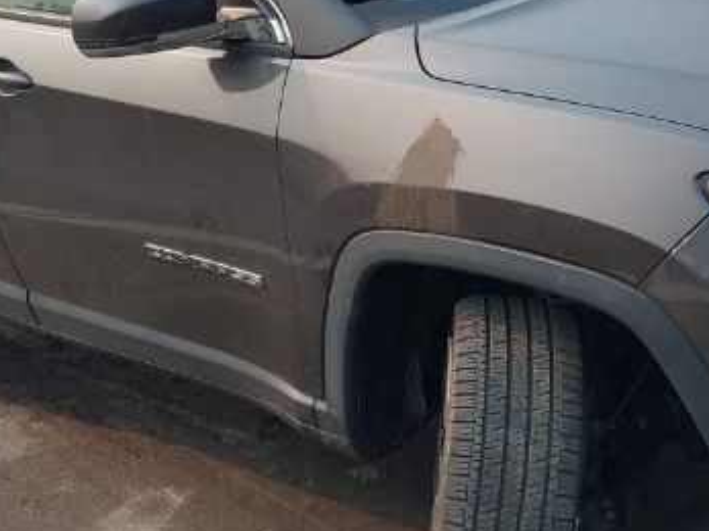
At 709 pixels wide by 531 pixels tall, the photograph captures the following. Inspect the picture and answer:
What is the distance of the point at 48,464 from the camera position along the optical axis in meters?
4.05

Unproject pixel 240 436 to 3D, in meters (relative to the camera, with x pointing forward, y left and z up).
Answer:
(4.00, 0.31, -0.46)

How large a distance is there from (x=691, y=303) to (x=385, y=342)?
78 cm

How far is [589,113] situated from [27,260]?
1737 millimetres

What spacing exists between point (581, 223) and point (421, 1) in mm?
702

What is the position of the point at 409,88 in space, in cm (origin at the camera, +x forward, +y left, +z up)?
(254, -10, 31)

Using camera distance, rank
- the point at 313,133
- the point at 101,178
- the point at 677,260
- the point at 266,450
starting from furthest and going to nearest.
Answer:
the point at 266,450 → the point at 101,178 → the point at 313,133 → the point at 677,260

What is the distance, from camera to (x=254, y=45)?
9.26 ft

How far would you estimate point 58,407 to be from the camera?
4435 millimetres

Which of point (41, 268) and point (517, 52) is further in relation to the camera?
point (41, 268)

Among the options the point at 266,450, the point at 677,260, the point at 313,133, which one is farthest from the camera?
the point at 266,450

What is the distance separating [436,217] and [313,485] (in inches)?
54.2

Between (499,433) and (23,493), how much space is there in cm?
184

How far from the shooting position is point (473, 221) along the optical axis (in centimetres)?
241

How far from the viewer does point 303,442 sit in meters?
3.93

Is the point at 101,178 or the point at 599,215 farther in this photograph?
the point at 101,178

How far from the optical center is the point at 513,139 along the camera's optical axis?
92.9 inches

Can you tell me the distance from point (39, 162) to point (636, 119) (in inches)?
63.5

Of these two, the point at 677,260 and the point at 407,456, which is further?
the point at 407,456

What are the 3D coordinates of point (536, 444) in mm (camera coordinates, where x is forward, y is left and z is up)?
(2459, -311, -305)

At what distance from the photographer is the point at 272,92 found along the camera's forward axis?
2773mm

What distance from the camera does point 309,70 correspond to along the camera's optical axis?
8.92 ft

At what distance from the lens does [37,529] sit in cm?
369
